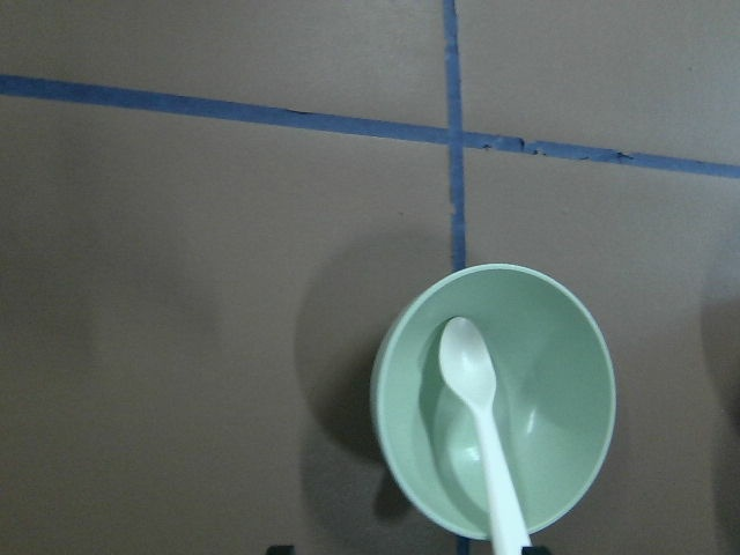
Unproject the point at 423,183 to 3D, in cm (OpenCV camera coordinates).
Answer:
(3.2, -5.8, 31.9)

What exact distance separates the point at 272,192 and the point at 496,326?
148mm

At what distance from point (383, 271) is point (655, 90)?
0.249 meters

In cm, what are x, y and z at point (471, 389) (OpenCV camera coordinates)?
(5.5, 5.9, 29.5)

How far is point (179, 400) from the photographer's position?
267 millimetres

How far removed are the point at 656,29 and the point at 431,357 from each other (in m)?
0.297

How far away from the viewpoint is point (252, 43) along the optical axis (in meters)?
0.290

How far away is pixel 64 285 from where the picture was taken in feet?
0.830

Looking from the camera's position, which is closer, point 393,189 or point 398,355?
point 398,355

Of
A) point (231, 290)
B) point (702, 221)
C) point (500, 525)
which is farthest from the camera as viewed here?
point (702, 221)

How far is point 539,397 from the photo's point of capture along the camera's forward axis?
0.316 m

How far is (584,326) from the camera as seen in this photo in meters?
0.287

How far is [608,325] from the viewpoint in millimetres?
358

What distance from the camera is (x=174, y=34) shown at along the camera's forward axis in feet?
0.907

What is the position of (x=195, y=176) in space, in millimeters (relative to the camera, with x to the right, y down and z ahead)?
(-89, -54, 276)

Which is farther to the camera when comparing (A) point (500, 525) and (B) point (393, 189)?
(B) point (393, 189)

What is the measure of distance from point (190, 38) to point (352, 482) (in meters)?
0.251

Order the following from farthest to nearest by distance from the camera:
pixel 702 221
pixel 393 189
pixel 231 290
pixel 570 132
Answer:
1. pixel 702 221
2. pixel 570 132
3. pixel 393 189
4. pixel 231 290

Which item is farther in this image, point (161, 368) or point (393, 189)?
point (393, 189)

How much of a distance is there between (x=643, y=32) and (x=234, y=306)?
34.5 centimetres

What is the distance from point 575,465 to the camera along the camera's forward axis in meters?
0.290

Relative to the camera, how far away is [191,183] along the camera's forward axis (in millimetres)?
275

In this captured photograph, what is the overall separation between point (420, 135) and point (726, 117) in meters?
0.260
